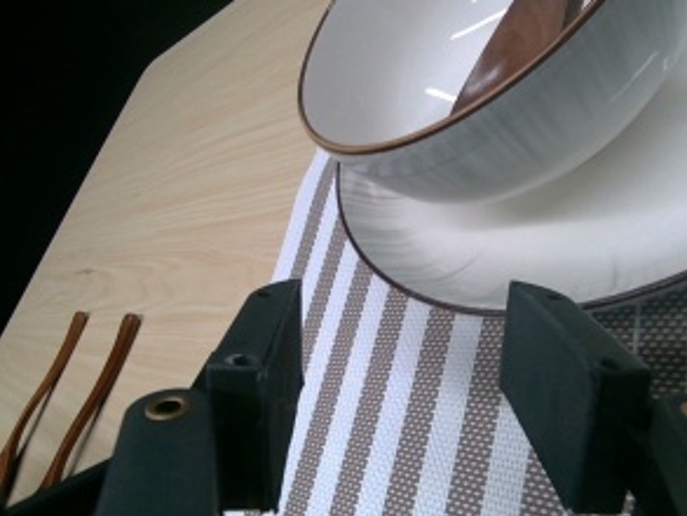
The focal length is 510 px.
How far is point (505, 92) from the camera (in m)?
0.103
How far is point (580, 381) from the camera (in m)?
0.071
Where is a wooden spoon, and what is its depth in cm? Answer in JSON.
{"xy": [521, 34], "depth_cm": 15.0}
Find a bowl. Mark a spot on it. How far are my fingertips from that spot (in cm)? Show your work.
Where the fingertips would meet: at (393, 311), depth ≈ 11.2 cm
Bowl: at (392, 52), depth ≈ 18.0 cm
Forward = object depth - fingertip depth = 18.0 - 11.2 = 6.8 cm
Right of the fingertips ≈ 0.5 cm
Down from the fingertips ≈ -8.7 cm
Straight-line distance = sqrt(forward^2 + right^2 + down^2) = sqrt(6.8^2 + 0.5^2 + (-8.7)^2) = 11.1 cm
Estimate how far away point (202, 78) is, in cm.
50.9
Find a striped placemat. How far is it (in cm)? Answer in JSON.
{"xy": [418, 486], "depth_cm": 16.0}
